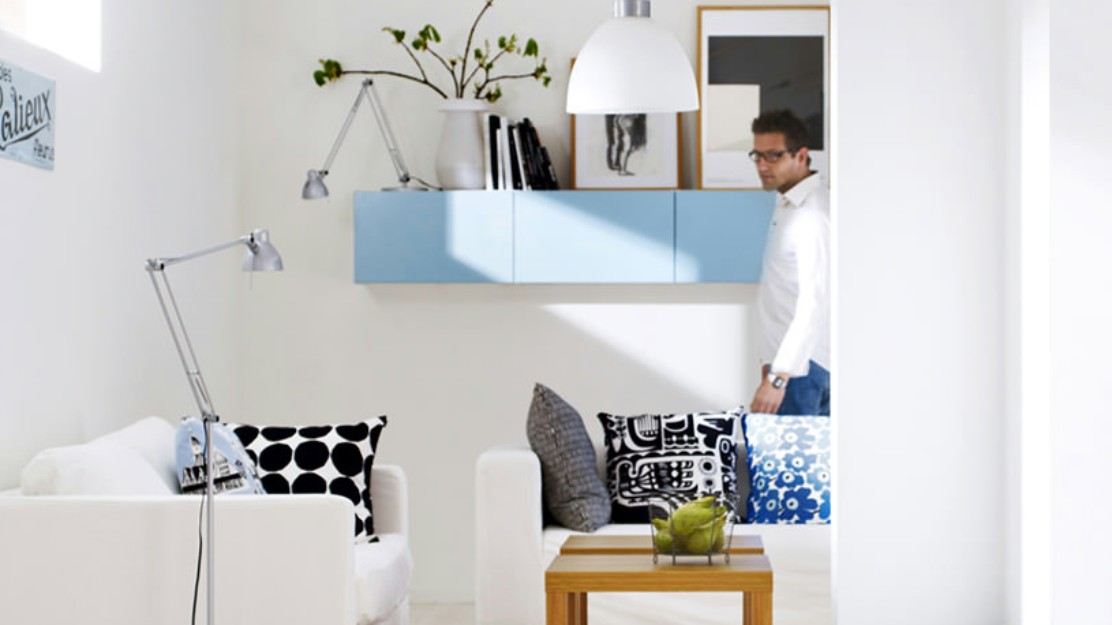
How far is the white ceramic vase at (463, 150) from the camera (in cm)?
689.1
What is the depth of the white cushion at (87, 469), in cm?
450.4
